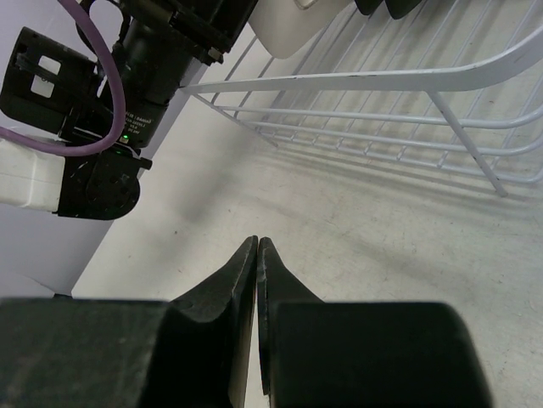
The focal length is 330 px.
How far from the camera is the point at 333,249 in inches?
10.15

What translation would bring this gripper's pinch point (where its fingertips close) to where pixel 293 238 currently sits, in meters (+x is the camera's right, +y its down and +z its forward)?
(0.025, 0.009, 0.143)

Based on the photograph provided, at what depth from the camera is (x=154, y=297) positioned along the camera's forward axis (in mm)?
405

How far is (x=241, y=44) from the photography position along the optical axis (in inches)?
23.65

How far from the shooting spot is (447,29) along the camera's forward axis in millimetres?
280

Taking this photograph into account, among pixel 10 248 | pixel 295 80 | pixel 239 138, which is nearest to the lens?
pixel 295 80

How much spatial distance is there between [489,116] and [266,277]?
209 mm

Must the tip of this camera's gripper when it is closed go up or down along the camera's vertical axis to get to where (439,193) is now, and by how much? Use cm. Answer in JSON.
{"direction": "up", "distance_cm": 2.7}

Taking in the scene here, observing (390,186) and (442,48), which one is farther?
(442,48)

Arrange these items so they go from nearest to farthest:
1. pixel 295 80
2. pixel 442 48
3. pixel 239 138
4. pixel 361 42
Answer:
pixel 295 80
pixel 442 48
pixel 361 42
pixel 239 138

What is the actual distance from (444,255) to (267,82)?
149mm

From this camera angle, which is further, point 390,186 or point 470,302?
point 390,186

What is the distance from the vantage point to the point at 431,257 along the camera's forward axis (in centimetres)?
20.5

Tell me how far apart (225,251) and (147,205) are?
26.9 cm

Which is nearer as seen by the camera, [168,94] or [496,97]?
[496,97]

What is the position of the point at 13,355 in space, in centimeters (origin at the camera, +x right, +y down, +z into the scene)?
(-2.4, 1.4, 3.1)

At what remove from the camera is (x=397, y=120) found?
0.168m

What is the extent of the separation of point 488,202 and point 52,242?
687mm

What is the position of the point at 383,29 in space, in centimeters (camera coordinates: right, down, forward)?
(11.4, -18.4, 33.7)

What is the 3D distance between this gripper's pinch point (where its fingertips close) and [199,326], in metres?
0.110

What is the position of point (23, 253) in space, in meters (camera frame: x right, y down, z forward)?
(-0.448, 0.081, 0.593)

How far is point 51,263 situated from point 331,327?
0.732m

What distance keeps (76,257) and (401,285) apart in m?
0.640

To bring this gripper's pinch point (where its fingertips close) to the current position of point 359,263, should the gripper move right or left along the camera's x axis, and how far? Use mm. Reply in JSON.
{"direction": "right", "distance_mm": 69}

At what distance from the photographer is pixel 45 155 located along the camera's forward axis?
0.890ft

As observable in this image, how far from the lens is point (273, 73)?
46.5 centimetres

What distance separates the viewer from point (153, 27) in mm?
253
